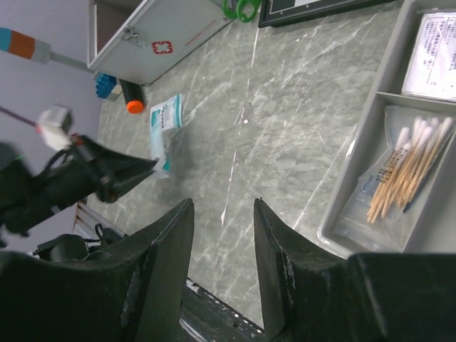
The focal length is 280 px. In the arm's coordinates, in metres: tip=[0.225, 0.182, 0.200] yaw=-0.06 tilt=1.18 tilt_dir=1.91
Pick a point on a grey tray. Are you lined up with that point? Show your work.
Grey tray: at (432, 211)
Where the gripper would land, going straight down: (350, 207)
Gap right in the image ≈ 0.062 m
Gap up in the image ≈ -0.005 m
Image right, in the arm's axes = (cos(yaw), sin(yaw)) = (cos(-0.06), sin(-0.06)) = (0.998, -0.060)
Image up, in the arm's axes = (-sin(yaw), cos(yaw)) = (0.060, 0.998)
Move = gap right × image right + gap up × image up = 0.062 × (0.998, -0.060) + (-0.005) × (0.060, 0.998) = (0.062, -0.009) m
New position = tip + move = (0.225, 0.182) + (0.062, -0.009) = (0.287, 0.173) m
Distance to move = √(0.062² + (-0.009)²) = 0.063 m
Lined up (within 0.02 m)? 0.063 ≥ 0.02, so no
